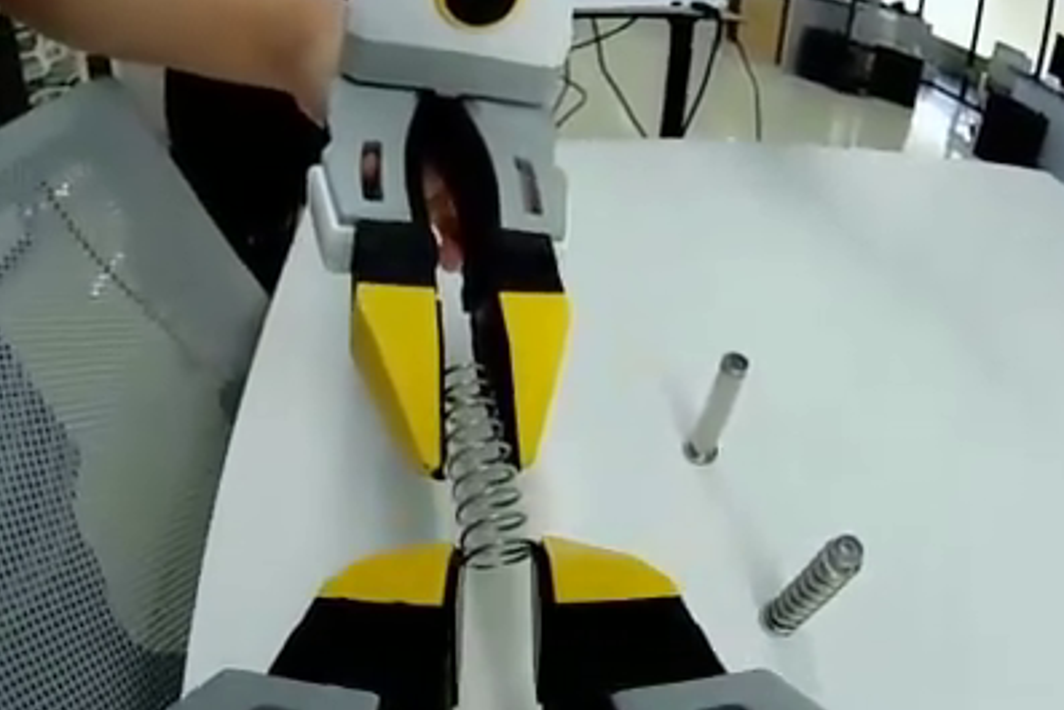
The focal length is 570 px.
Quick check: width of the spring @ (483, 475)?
It's about 0.6 in across.
